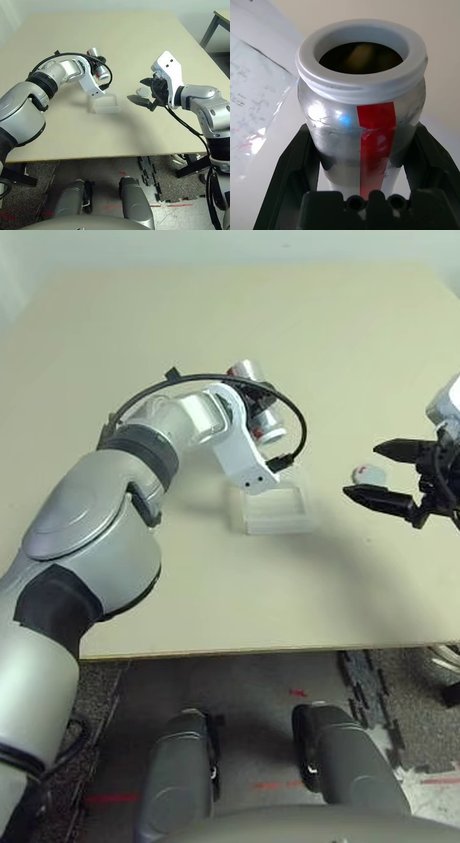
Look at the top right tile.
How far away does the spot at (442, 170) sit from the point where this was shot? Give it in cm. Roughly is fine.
~7 cm
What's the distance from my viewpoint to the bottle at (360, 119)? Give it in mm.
~65 mm
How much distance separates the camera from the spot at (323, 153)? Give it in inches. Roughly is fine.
~3 in
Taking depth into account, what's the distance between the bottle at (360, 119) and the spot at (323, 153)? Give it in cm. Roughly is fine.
~3 cm
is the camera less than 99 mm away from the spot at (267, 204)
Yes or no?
yes
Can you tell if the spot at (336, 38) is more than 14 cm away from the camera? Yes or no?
no
